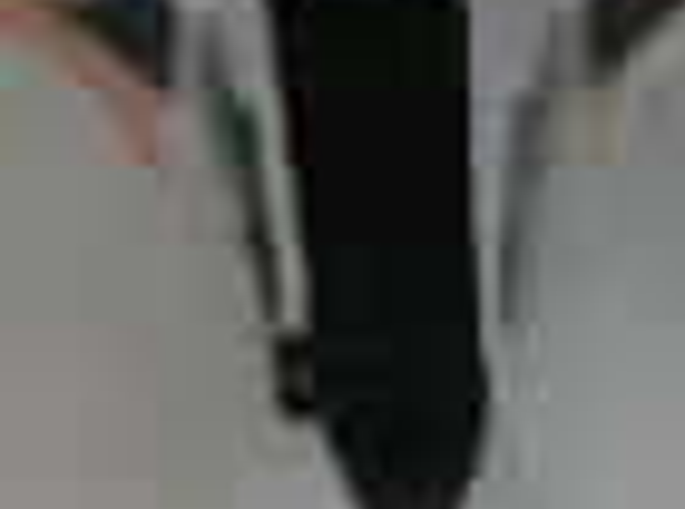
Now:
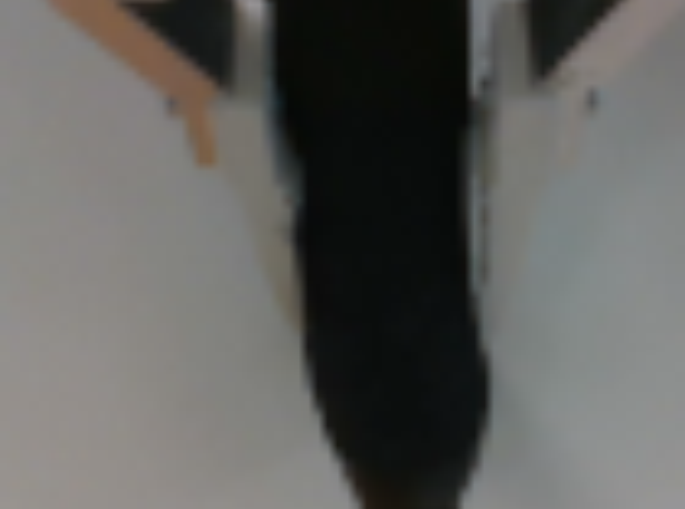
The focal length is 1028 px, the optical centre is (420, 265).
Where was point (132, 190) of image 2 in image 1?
out of view
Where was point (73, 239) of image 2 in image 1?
out of view
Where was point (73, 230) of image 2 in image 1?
out of view
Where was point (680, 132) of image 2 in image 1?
hidden
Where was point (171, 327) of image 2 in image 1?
out of view
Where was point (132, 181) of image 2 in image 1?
out of view
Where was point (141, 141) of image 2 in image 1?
out of view
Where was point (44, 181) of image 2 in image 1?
out of view
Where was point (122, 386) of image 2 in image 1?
out of view
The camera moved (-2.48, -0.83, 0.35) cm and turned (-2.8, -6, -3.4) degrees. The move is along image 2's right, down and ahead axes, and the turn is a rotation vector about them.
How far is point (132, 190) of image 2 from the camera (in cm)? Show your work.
Same point in image 1: out of view, so can't triangulate
Depth by eye ≈ 23.1 cm
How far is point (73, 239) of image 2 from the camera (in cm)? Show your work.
Same point in image 1: out of view, so can't triangulate
Depth by eye ≈ 24.0 cm
